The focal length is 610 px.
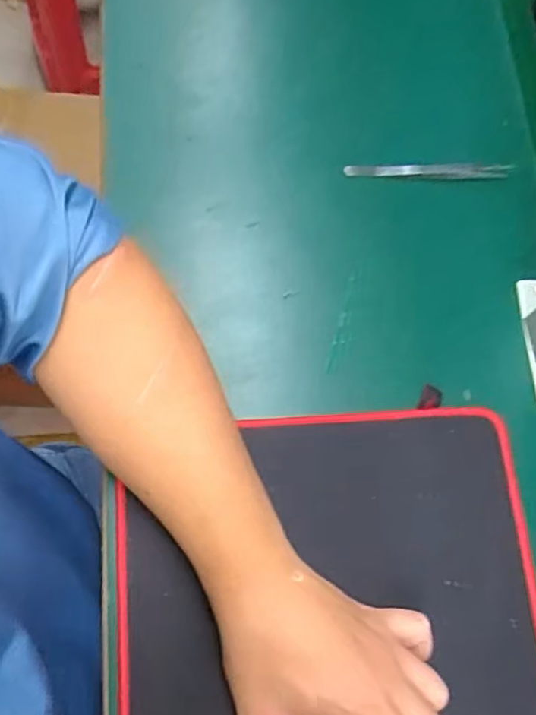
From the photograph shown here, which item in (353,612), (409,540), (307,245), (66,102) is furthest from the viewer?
(66,102)

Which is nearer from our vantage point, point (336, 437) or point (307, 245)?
point (336, 437)

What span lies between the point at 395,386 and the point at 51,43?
44.70 inches

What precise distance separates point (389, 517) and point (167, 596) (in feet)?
0.498

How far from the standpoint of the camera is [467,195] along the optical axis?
490 mm

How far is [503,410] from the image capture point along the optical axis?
0.428 m

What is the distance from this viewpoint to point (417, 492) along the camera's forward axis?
40.3cm

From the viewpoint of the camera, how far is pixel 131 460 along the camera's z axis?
345mm

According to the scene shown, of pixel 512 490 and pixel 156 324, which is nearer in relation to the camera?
pixel 156 324

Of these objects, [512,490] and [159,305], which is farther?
[512,490]

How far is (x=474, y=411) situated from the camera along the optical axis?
423mm

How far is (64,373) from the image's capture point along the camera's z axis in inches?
13.69

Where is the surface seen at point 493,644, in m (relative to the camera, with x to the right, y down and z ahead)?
(0.140, 0.178, 0.367)

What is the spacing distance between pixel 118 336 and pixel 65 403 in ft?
0.166

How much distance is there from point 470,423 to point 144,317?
0.759 ft

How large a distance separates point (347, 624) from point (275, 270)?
24.9 centimetres

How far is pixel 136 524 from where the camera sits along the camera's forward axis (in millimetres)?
372

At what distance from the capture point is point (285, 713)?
12.03 inches

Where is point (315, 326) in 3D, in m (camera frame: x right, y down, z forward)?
(0.034, -0.022, 0.442)

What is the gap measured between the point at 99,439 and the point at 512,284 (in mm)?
321

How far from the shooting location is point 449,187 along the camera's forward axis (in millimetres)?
491

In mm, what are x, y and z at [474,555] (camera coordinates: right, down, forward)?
(135, 130, 391)

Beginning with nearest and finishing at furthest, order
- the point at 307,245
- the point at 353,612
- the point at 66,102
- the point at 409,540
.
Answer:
the point at 353,612, the point at 409,540, the point at 307,245, the point at 66,102
